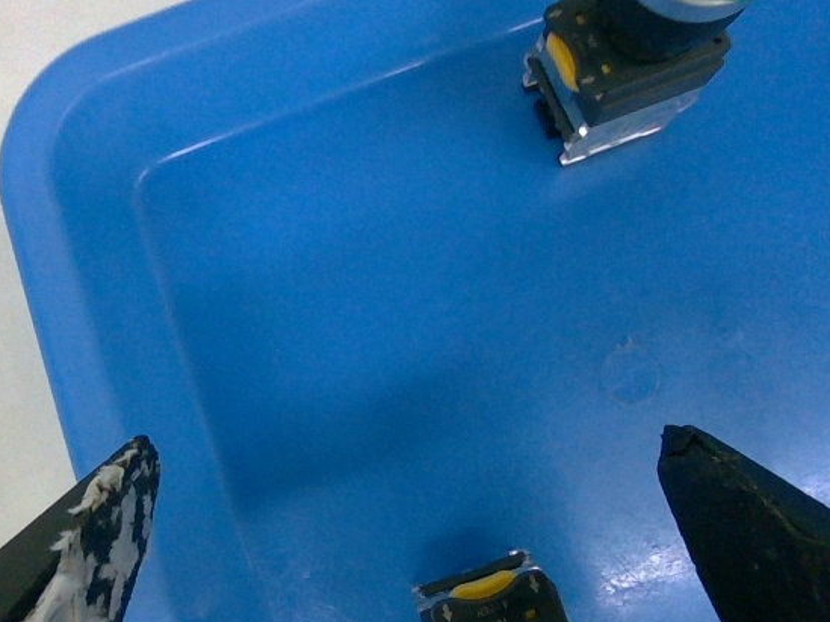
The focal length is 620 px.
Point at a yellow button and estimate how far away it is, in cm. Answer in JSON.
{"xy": [489, 586], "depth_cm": 13.4}
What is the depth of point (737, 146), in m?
0.175
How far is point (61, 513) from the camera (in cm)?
7.8
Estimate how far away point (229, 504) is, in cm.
16.2
